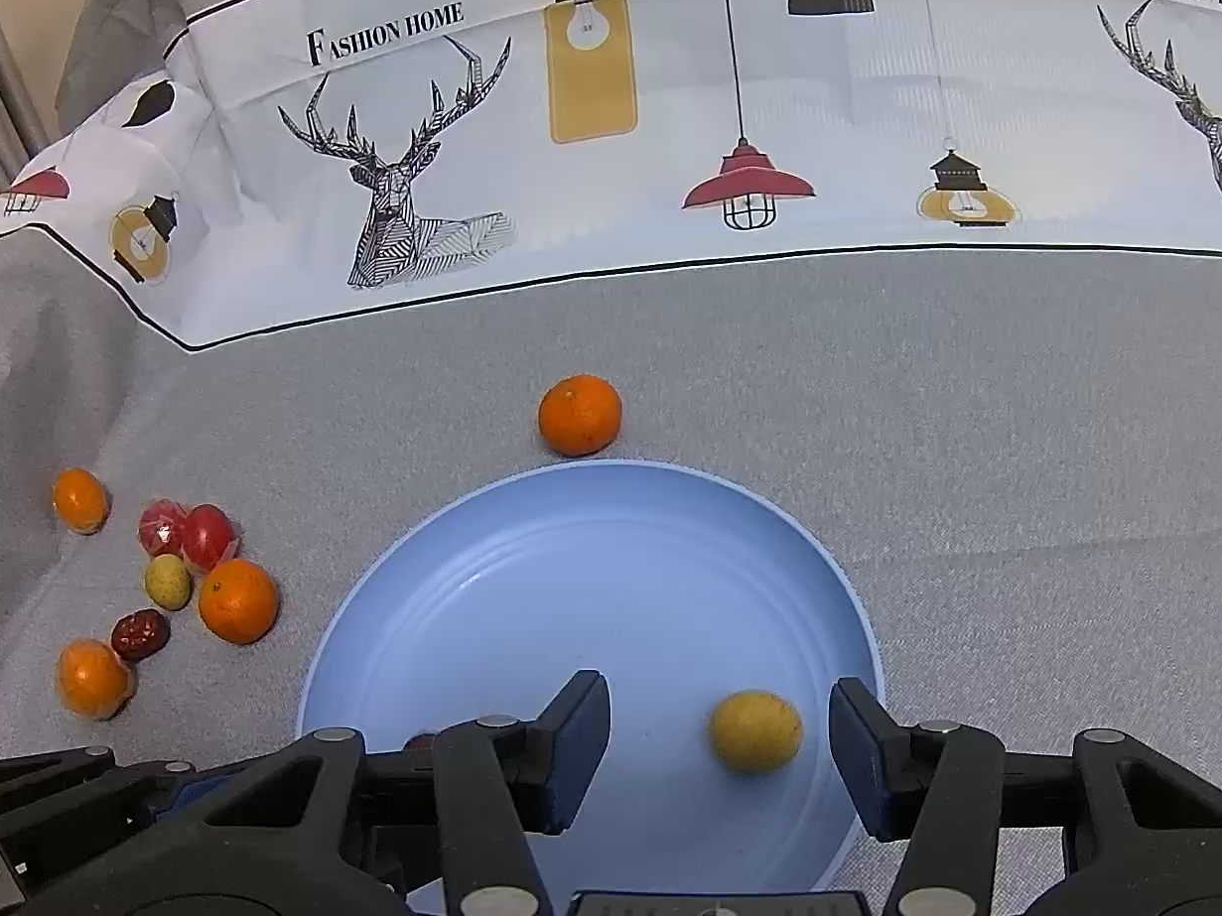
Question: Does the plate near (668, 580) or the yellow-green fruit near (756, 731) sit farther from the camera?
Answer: plate

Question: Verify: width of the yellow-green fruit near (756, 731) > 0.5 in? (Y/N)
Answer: Y

